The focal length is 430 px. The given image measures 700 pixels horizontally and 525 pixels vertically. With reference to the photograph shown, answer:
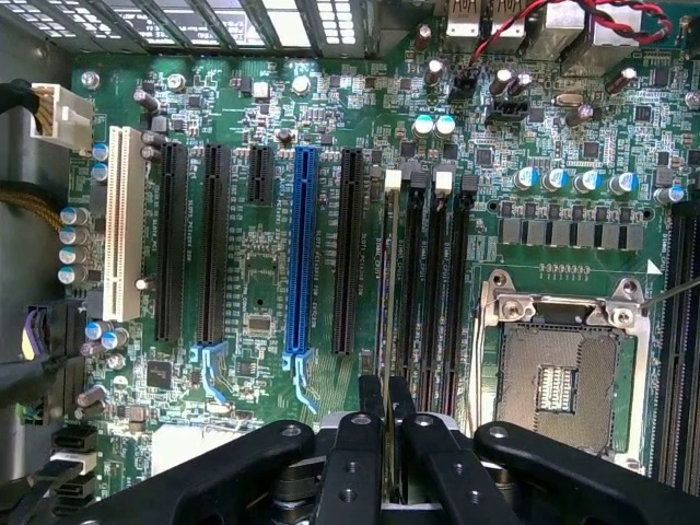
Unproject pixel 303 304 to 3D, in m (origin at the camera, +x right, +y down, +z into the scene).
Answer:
(-0.020, 0.016, 0.189)

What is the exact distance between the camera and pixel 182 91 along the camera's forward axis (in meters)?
0.20

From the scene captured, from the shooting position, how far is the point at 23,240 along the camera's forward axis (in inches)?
7.37

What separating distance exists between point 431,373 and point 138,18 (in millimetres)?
192

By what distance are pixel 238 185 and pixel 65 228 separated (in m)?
0.08

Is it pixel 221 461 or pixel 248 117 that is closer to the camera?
pixel 221 461

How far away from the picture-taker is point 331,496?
0.243 ft

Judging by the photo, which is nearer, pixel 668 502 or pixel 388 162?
pixel 668 502

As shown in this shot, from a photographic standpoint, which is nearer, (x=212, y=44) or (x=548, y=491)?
(x=548, y=491)

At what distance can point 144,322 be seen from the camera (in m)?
0.20

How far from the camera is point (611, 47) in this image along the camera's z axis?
0.525 ft

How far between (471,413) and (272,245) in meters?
0.12

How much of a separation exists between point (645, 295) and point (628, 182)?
0.05m

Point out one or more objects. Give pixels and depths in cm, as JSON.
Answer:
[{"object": "ram", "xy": [388, 284], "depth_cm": 18.5}, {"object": "empty CPU socket", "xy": [559, 377], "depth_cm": 19.0}]

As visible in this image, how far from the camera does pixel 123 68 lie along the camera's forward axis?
0.20 metres

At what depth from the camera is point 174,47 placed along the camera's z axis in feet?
0.63

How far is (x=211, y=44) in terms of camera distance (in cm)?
19.0

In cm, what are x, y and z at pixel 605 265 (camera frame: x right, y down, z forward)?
(11.3, -0.1, 18.8)
